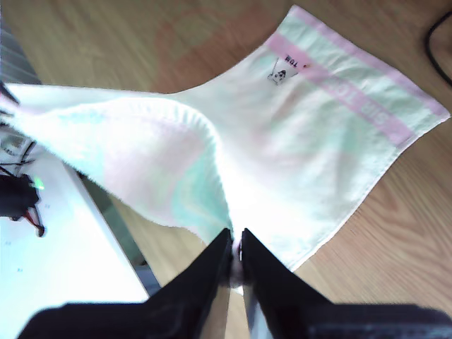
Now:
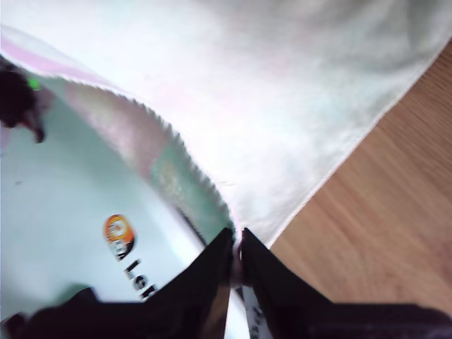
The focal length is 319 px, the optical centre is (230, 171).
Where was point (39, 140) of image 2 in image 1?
[40, 234]
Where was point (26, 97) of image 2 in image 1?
[32, 195]
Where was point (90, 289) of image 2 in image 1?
out of view
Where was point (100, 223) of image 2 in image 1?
hidden
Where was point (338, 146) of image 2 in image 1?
hidden
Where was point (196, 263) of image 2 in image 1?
on the gripper
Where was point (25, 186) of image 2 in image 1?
[27, 272]
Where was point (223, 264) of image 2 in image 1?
on the gripper
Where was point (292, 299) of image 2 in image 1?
on the gripper
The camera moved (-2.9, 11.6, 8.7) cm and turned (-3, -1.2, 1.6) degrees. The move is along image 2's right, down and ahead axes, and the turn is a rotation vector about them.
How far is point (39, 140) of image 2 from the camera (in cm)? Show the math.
In image 1: (40, 234)
Lens distortion: small
Corrected for the turn = (40, 234) rotated by (3, 1.2, -1.6) degrees = (52, 221)
Disparity in y = 221 - 140 = 81 px
Pixels from centre = 221 - 171 = 50 px
Depth = (focal length · move down - pixels from centre · move ahead) / disparity = (319 · 11.6 - 50 · 8.7) / 81 = (3700.4 - 435) / 81 = 3265.4 / 81 = 40.3 cm
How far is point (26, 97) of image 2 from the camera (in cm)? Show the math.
In image 1: (32, 195)
Lens distortion: small
Corrected for the turn = (32, 195) rotated by (3, 1.2, -1.6) degrees = (42, 183)
Disparity in y = 183 - 97 = 86 px
Pixels from centre = 183 - 171 = 12 px
Depth = (focal length · move down - pixels from centre · move ahead) / disparity = (319 · 11.6 - 12 · 8.7) / 86 = (3700.4 - 104.4) / 86 = 3596 / 86 = 41.8 cm
